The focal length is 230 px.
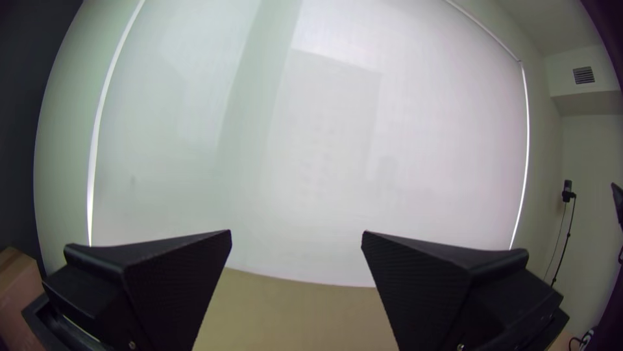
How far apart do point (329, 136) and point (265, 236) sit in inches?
12.59

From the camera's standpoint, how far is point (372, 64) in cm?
58.8

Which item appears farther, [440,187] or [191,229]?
[440,187]

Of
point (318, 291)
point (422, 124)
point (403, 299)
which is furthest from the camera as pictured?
point (422, 124)

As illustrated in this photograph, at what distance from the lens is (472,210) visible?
65.5 centimetres

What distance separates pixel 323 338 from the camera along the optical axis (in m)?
0.36

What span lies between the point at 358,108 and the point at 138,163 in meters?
0.66

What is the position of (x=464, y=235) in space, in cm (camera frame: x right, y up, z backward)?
(63.3, -21.8, -65.8)

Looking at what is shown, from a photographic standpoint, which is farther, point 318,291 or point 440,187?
point 440,187

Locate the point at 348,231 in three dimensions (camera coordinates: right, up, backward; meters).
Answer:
(0.142, -0.148, -0.609)

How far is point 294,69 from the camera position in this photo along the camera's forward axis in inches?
22.40

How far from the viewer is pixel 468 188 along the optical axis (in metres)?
0.65

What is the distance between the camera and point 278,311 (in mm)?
429

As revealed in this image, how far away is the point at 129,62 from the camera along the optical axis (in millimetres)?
516

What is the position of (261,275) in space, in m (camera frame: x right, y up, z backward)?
(-0.101, -0.270, -0.580)

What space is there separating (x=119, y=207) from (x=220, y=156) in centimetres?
39.2

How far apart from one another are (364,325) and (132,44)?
107.8cm

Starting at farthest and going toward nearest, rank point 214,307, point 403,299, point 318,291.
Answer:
1. point 318,291
2. point 214,307
3. point 403,299

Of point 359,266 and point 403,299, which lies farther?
point 359,266

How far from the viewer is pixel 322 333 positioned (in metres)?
0.37

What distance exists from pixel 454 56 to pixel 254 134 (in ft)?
2.64

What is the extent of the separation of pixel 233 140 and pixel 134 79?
1.366ft

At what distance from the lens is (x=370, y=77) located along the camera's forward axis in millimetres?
590
